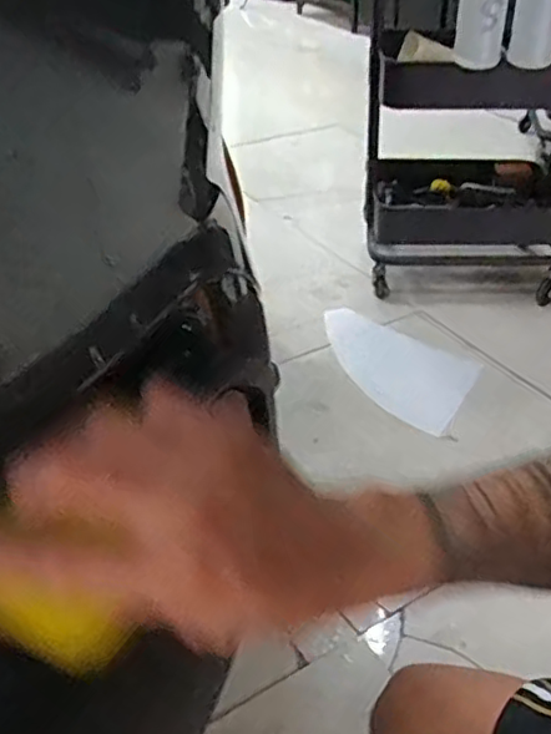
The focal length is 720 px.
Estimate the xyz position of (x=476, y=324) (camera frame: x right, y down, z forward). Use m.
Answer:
(0.440, -0.092, 1.540)

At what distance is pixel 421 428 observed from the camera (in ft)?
4.281

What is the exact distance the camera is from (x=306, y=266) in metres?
1.672

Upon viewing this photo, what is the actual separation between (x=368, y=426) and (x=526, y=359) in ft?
1.322

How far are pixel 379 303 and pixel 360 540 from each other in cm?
141.4

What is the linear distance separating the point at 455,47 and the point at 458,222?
375 mm

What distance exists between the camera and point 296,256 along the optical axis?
5.578 feet

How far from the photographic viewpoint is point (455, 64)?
55.82 inches

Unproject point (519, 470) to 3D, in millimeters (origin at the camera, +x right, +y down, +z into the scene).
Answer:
(111, 47, 316)

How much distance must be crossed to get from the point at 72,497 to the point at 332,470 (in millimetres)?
1017

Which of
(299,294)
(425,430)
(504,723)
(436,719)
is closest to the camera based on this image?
(504,723)

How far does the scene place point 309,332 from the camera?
1.593m

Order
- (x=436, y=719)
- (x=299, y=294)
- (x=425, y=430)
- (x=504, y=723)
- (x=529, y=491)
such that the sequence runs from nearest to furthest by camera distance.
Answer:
1. (x=529, y=491)
2. (x=504, y=723)
3. (x=436, y=719)
4. (x=425, y=430)
5. (x=299, y=294)

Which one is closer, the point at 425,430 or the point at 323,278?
the point at 425,430

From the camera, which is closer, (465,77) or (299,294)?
(465,77)

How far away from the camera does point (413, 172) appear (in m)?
1.797

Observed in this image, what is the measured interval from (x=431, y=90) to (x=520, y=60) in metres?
0.191

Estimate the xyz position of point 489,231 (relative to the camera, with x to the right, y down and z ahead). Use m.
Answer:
(0.478, -0.302, 1.584)

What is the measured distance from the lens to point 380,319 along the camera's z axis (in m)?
1.608

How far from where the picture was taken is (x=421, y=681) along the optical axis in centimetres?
67.4

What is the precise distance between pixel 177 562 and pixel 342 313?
1.402 meters

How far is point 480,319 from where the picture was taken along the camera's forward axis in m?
1.552

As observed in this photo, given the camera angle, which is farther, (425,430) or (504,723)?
(425,430)
